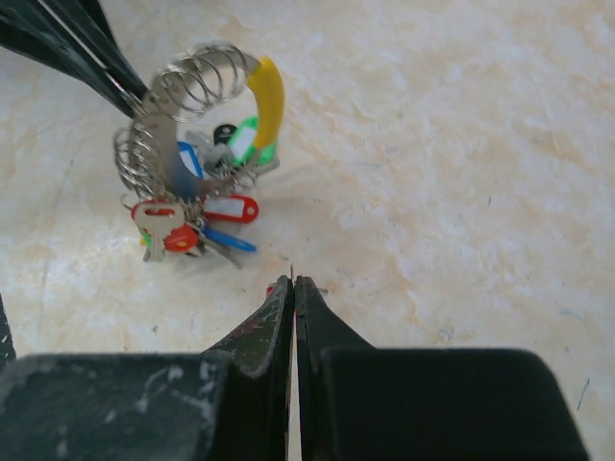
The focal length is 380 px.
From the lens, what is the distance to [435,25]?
378 millimetres

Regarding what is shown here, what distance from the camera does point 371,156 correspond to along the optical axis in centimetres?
31.7

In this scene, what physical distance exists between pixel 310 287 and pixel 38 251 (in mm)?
240

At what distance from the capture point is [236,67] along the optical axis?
162 millimetres

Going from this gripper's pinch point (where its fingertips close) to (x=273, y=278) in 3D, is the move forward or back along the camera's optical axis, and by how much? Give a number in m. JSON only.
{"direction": "forward", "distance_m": 0.125}

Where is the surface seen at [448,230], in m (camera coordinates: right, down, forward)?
(0.111, -0.002, 0.297)

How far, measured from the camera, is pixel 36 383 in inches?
1.26

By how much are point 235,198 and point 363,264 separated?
0.109 meters

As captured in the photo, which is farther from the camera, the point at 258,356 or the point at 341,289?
the point at 341,289

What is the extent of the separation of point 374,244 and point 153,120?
184mm

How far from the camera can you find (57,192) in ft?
0.936

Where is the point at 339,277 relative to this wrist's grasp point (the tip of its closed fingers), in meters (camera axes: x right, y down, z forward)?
(0.027, 0.012, 0.128)

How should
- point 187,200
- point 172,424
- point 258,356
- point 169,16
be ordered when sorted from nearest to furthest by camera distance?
point 172,424 < point 258,356 < point 187,200 < point 169,16

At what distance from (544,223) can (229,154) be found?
10.38 inches

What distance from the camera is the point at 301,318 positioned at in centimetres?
9.9

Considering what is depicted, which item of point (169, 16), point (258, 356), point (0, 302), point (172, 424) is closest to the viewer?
point (172, 424)

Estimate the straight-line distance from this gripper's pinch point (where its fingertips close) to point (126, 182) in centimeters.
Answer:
10.0

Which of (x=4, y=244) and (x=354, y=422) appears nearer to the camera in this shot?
(x=354, y=422)

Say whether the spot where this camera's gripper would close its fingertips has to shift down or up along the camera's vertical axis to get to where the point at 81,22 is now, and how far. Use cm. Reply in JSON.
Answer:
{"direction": "up", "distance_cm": 9.5}

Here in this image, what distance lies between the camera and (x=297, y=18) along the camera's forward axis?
36.8 cm

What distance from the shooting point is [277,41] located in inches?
13.96

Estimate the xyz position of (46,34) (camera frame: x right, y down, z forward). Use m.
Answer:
(-0.089, -0.068, 0.128)

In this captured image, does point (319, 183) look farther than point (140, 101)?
Yes

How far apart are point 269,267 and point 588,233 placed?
261 millimetres

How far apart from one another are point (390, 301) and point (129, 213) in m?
0.207

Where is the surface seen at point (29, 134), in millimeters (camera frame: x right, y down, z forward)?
(-225, -80, 301)

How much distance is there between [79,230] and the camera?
276mm
